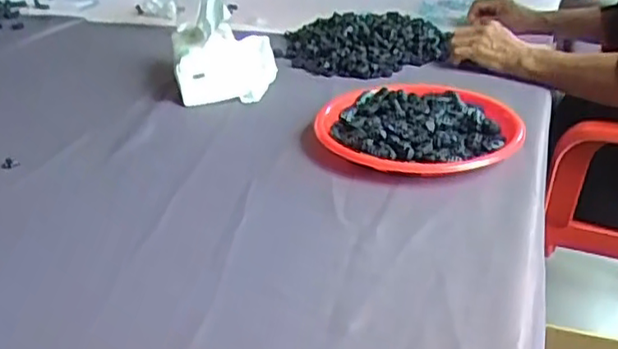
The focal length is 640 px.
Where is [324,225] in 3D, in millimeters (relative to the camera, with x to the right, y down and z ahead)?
(14, 47, 581)

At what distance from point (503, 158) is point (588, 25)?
58.8 centimetres

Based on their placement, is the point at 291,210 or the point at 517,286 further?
the point at 291,210

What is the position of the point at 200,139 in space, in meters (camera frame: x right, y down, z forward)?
(-0.124, -0.040, 0.721)

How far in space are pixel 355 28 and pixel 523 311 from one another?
632mm

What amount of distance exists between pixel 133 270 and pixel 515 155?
401 millimetres

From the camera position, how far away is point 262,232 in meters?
0.560

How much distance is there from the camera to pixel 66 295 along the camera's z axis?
482 mm

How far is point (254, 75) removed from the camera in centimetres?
86.3

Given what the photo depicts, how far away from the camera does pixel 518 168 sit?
655mm

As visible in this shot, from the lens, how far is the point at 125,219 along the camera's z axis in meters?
0.560

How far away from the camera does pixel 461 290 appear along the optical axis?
0.500 m

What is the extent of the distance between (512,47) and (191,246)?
0.569m

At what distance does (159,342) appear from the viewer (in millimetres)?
456

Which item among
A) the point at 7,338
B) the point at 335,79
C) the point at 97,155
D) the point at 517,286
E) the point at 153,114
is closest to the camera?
the point at 7,338

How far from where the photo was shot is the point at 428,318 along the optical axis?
46.9 cm

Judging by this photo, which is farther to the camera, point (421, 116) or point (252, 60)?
point (252, 60)

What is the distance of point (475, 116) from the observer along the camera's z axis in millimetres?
732

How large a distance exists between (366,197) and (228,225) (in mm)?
136

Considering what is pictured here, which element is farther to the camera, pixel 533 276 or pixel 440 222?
pixel 440 222

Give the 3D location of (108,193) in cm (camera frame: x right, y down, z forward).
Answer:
(-19.1, 1.8, 60.3)

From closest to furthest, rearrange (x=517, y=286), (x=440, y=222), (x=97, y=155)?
(x=517, y=286) < (x=440, y=222) < (x=97, y=155)

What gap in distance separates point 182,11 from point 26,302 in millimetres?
767
